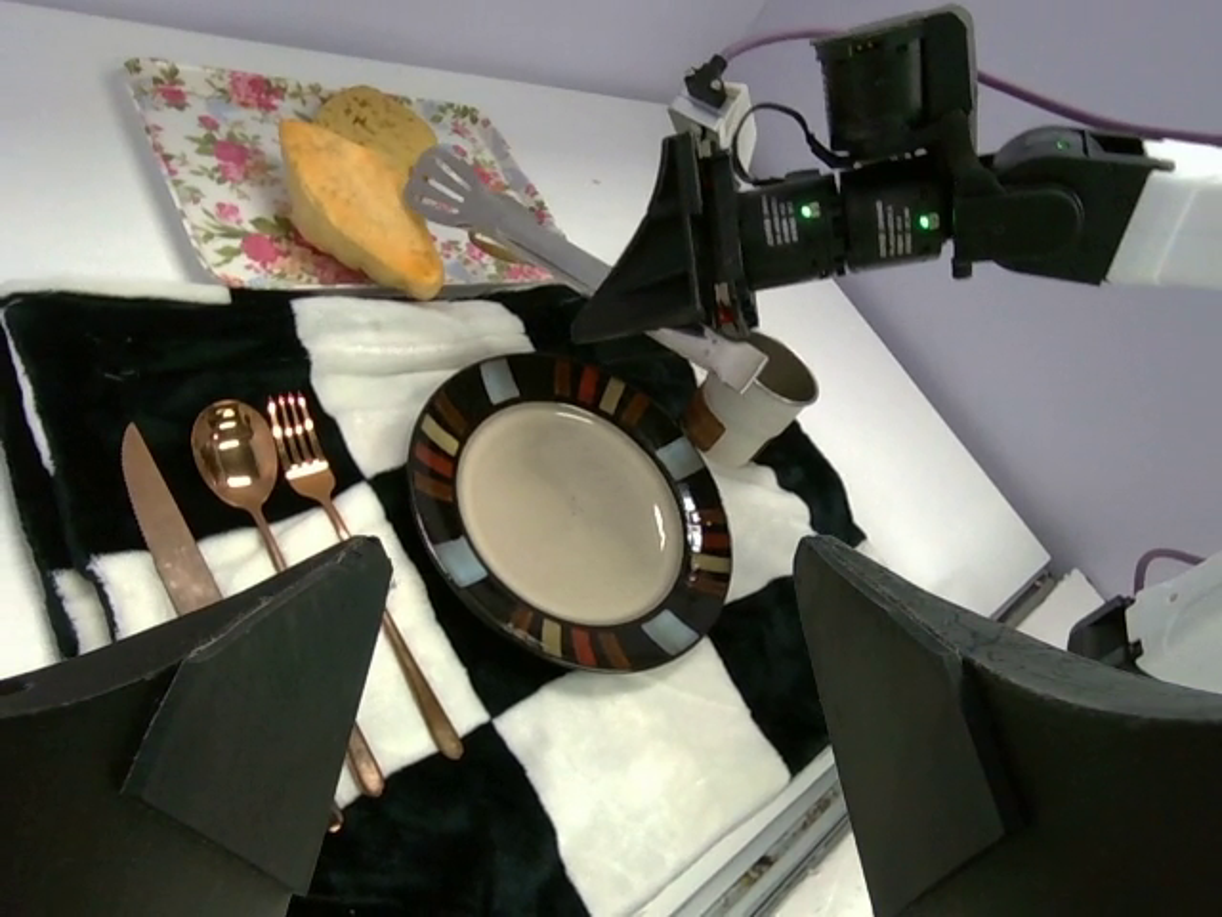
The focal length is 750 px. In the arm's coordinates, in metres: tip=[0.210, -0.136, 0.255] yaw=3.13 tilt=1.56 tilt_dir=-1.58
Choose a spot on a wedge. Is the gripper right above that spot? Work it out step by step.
Wedge: pixel (358, 205)
Going straight down, the gripper lands at: (332, 818)
Offset right in the image ≈ -0.074 m, after correcting for the viewing angle (in raw pixels, the point is right of the landing spot)
Offset up in the image ≈ 0.351 m
Image right, in the arm's axes = (cos(yaw), sin(yaw)) = (cos(3.13), sin(3.13)) = (-1.000, 0.012)
Image up, in the arm's axes = (-sin(yaw), cos(yaw)) = (-0.012, -1.000)
Move = offset right × image right + offset up × image up = -0.074 × (-1.000, 0.012) + 0.351 × (-0.012, -1.000) = (0.070, -0.352) m
Target = tip + move = (0.210, -0.136) + (0.070, -0.352) = (0.280, -0.488) m
Length of the move = √(0.070² + (-0.352)²) = 0.359 m
Lined up (within 0.02 m)? 0.359 ≥ 0.02, so no
